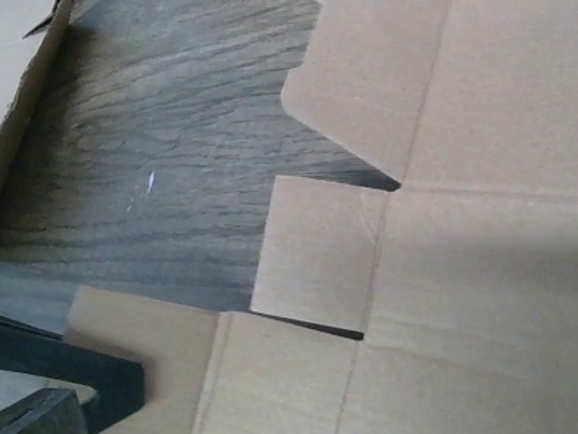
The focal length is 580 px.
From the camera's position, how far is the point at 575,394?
144 mm

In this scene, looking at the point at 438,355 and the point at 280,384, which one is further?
the point at 280,384

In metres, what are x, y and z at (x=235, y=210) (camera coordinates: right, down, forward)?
(-0.022, -0.003, 0.248)

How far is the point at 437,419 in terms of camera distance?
0.536 feet

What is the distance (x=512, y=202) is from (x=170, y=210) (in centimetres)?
16.1

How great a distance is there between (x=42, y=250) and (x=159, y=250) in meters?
0.101

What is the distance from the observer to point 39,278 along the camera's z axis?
324 millimetres

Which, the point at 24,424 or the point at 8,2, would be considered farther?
the point at 8,2

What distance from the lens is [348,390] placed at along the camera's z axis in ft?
0.603

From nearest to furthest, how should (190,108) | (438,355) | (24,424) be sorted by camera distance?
(24,424)
(438,355)
(190,108)

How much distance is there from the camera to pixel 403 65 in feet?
0.722

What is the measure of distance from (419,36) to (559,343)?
5.05 inches

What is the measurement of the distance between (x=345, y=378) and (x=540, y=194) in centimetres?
8.4

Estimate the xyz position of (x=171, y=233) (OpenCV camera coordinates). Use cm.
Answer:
(-5.3, 0.8, 26.9)

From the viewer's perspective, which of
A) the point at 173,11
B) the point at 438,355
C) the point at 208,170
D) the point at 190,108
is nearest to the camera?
the point at 438,355

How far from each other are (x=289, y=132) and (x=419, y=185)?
0.235 feet

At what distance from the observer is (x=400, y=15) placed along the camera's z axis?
0.757ft

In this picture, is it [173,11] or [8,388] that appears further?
[173,11]

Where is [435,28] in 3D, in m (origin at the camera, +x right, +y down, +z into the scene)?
(0.057, -0.072, 0.217)

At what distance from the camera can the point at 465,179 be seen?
186mm

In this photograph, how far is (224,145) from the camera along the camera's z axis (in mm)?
268

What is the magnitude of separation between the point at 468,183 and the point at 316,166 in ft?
0.216

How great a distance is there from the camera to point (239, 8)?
30.3cm
